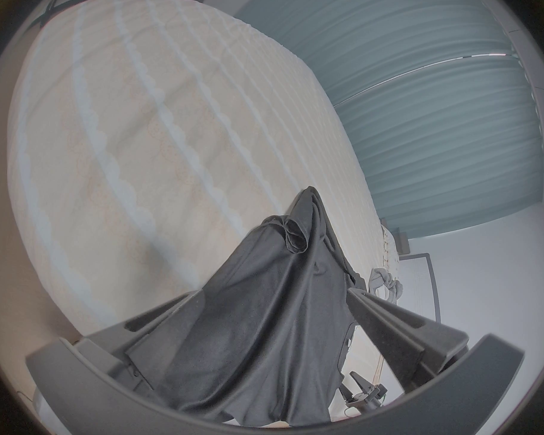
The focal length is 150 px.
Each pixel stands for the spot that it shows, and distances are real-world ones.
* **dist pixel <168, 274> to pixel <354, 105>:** 1674 mm
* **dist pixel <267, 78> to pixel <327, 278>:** 495 mm
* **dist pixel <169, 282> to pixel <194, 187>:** 93 mm
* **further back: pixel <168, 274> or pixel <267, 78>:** Pixel <267, 78>
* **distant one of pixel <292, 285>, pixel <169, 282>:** Pixel <292, 285>
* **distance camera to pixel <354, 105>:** 1103 mm
